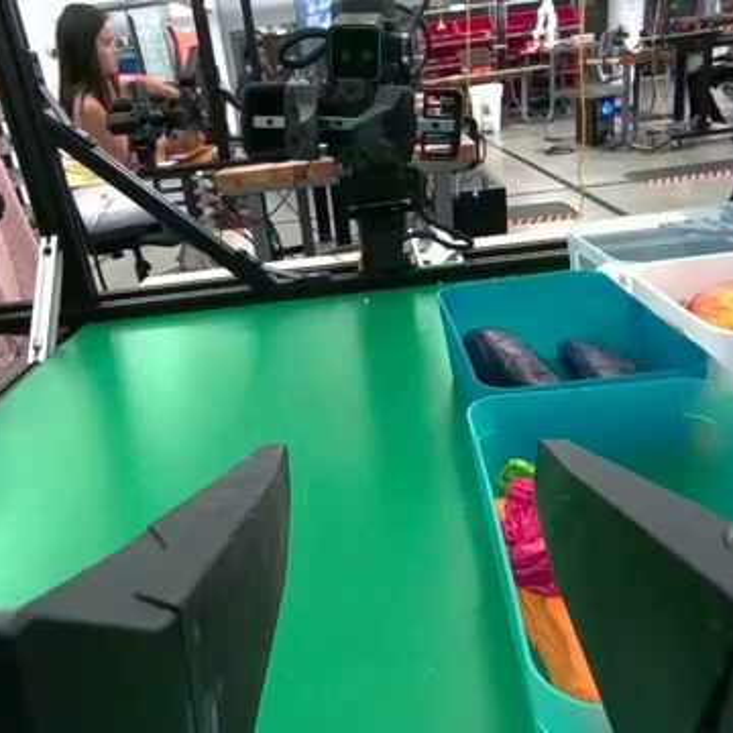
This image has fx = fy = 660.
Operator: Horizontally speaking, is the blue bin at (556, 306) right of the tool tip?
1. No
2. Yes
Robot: 2
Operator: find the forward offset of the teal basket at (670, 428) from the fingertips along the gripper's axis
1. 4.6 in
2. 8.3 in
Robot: 2
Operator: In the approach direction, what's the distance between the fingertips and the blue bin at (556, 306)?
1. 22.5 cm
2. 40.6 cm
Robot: 2
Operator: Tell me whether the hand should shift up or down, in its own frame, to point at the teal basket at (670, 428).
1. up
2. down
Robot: 2
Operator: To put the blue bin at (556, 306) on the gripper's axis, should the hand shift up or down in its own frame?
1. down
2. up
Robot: 1
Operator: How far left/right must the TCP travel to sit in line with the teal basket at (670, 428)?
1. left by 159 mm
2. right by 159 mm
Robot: 2
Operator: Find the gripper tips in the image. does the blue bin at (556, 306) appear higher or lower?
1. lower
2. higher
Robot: 2
